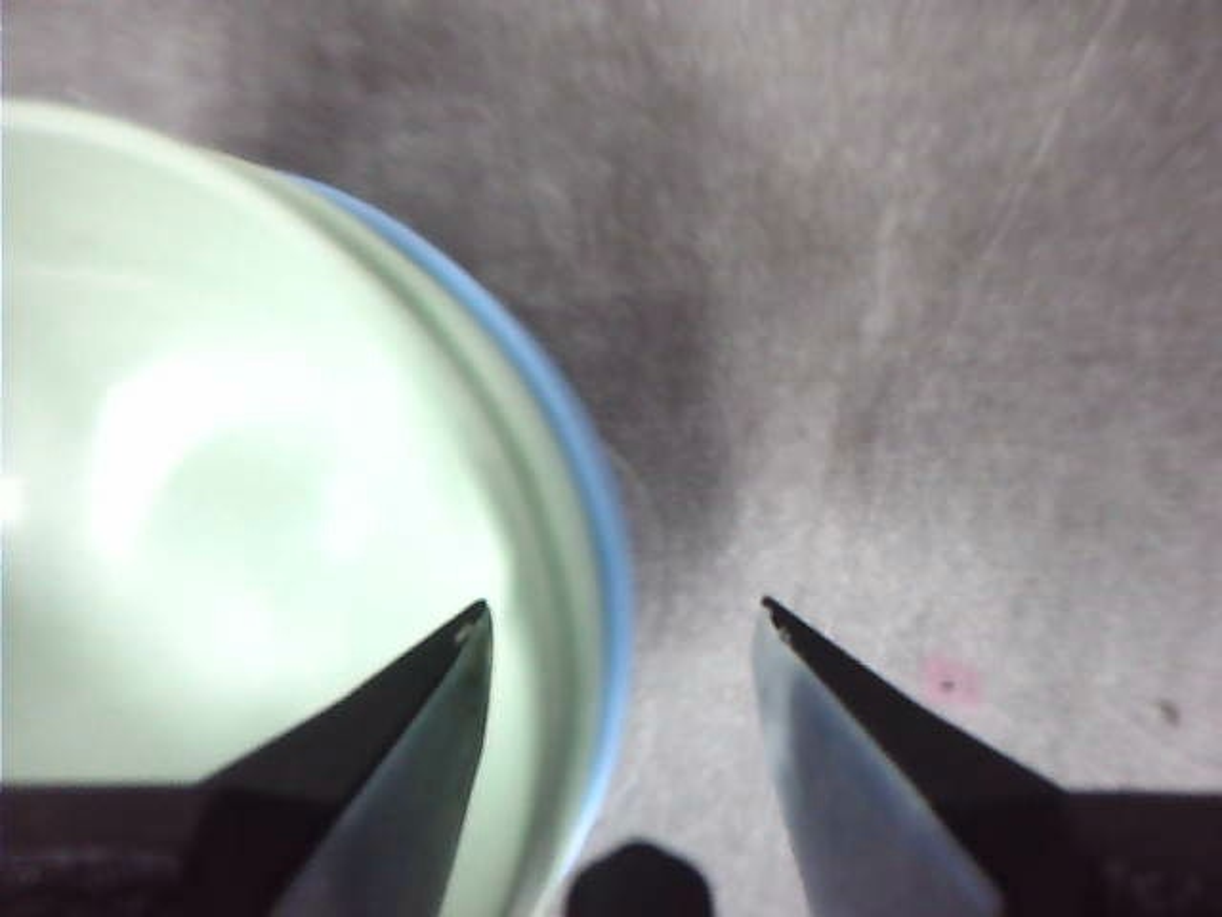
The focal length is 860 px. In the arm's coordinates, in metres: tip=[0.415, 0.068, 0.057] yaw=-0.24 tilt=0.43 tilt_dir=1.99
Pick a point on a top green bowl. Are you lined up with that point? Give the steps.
Top green bowl: pixel (230, 478)
Where the gripper would land: (632, 616)
Gap right in the image ≈ -0.086 m
Gap up in the image ≈ 0.018 m
Image right, in the arm's axes = (cos(yaw), sin(yaw)) = (cos(-0.24), sin(-0.24)) = (0.971, -0.238)
Image up, in the arm's axes = (-sin(yaw), cos(yaw)) = (0.238, 0.971)
Move = gap right × image right + gap up × image up = -0.086 × (0.971, -0.238) + 0.018 × (0.238, 0.971) = (-0.079, 0.038) m
Target = tip + move = (0.415, 0.068) + (-0.079, 0.038) = (0.336, 0.106) m
Distance to move = √((-0.079)² + 0.038²) = 0.088 m
Lined up (within 0.02 m)? 0.088 ≥ 0.02, so no
